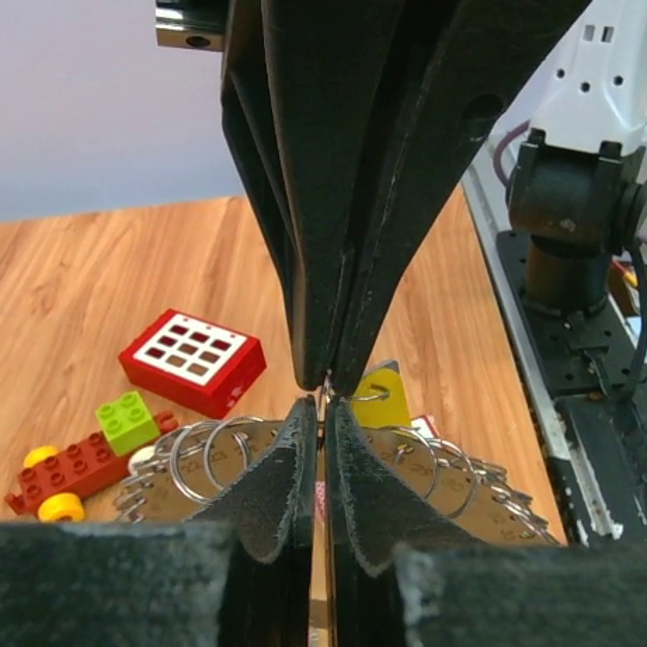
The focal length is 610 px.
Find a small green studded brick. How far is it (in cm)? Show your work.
Location: (125, 417)
Edge pixels: (116, 401), (139, 447)
Size in the image = √((139 − 116)² + (447 − 401)²) = 51 px
True size ≈ 3.5 cm
Depth = focal length × true size ÷ size in the image = 610 × 3.5 ÷ 51 = 41.9 cm
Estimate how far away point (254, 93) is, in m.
0.134
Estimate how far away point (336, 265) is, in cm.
12.9
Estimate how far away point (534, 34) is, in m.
0.095
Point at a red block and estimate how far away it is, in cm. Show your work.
Location: (195, 361)
Edge pixels: (139, 337), (250, 385)
Size in the image = √((250 − 139)² + (385 − 337)²) = 121 px
True size ≈ 9.9 cm
Depth = focal length × true size ÷ size in the image = 610 × 9.9 ÷ 121 = 49.9 cm
